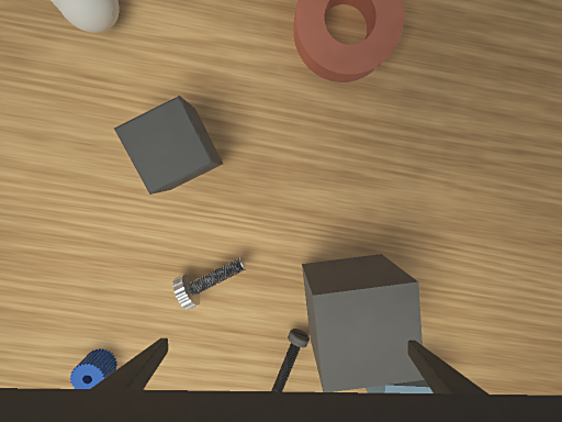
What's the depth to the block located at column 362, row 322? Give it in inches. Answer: About 7.1 in from the camera.
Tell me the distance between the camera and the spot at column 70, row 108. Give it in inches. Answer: Around 8.5 in.
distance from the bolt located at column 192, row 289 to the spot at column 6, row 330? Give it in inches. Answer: Estimated: 5.7 in.
